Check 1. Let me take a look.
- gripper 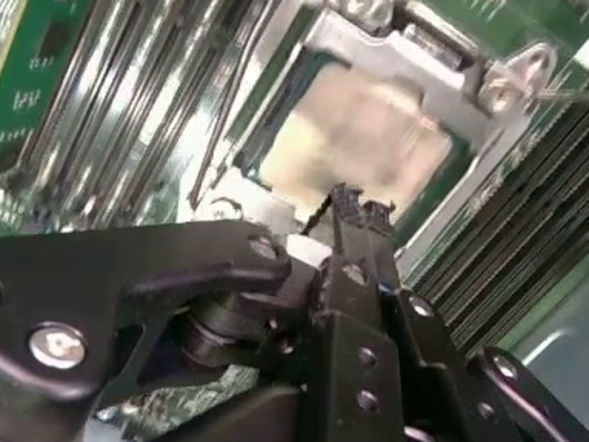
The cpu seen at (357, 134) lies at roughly 17 cm from the camera.
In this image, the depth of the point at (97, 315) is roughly 8 cm.
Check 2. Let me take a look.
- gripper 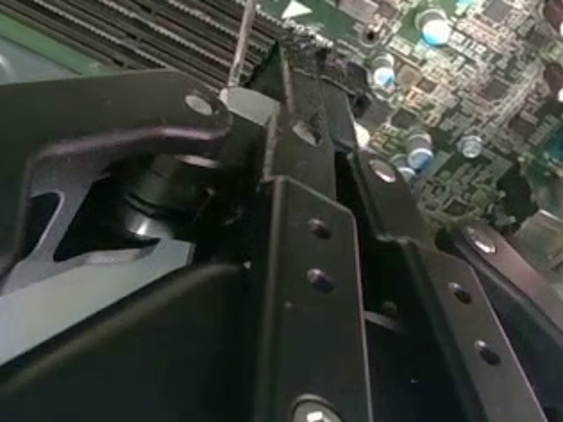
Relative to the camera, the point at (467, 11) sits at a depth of 20 cm.
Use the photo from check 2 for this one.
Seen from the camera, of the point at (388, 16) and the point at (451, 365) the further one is the point at (388, 16).
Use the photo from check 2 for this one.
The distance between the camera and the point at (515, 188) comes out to 23 cm.
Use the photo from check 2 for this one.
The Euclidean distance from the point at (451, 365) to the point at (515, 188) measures 16 cm.
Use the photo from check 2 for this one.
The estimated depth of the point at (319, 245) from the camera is 9 cm.
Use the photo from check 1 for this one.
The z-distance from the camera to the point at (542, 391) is 11 cm.
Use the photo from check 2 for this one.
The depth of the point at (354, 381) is 7 cm.
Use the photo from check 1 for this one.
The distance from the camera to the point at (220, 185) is 18 cm.
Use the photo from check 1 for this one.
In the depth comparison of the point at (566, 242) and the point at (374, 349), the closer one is the point at (374, 349).
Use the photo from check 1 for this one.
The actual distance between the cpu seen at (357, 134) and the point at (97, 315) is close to 11 cm.
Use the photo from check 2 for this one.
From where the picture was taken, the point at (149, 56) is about 21 cm away.
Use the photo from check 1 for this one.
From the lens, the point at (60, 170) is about 18 cm away.
